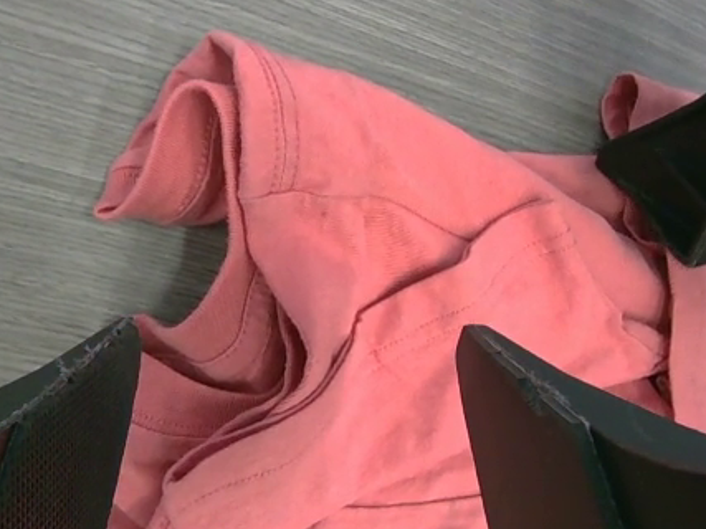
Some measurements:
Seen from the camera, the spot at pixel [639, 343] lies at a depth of 28 centimetres.
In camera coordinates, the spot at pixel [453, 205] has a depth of 24 centimetres.
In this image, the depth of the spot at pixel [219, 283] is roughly 20 centimetres.
